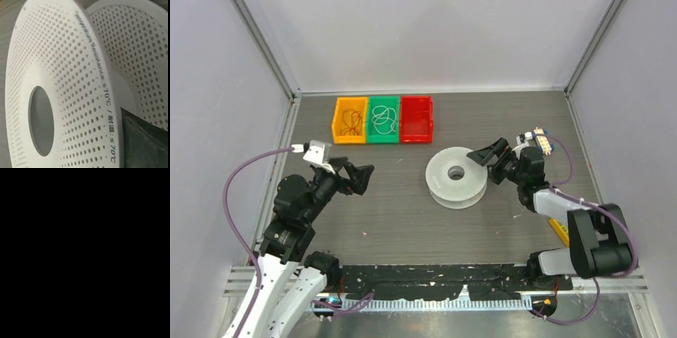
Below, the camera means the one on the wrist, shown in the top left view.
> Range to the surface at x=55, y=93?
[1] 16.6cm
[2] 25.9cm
1
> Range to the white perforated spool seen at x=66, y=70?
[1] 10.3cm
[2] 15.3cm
2
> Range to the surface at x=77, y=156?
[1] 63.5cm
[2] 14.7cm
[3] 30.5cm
2
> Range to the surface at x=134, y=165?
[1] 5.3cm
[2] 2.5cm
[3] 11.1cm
3
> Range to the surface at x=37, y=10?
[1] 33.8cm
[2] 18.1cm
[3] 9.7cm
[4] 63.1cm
2
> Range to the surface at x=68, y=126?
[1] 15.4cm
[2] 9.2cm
1
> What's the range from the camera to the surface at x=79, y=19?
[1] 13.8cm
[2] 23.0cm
1
